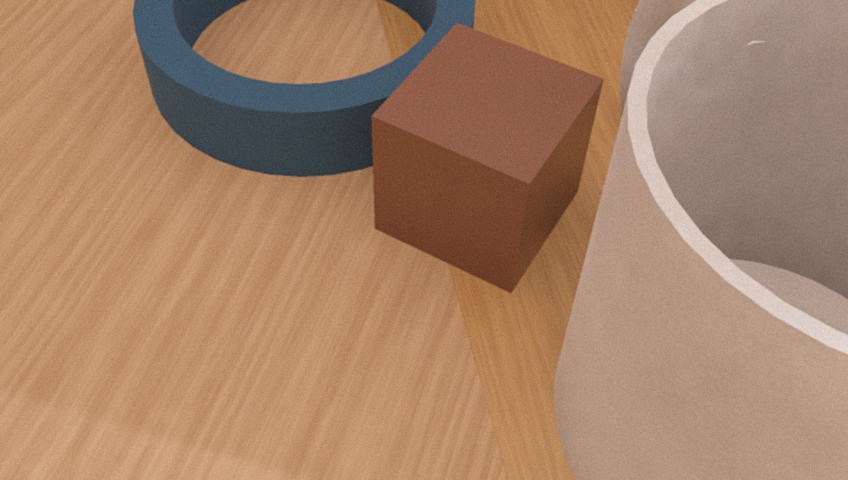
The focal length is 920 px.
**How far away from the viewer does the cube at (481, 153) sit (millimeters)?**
205 mm

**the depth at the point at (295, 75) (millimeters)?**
281 mm

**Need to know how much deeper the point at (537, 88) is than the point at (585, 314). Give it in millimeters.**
43 mm

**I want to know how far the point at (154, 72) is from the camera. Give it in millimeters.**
251 mm

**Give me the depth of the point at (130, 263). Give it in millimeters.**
234 mm

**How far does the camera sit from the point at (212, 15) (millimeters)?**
294 mm

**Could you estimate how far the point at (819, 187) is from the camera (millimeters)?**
210 mm

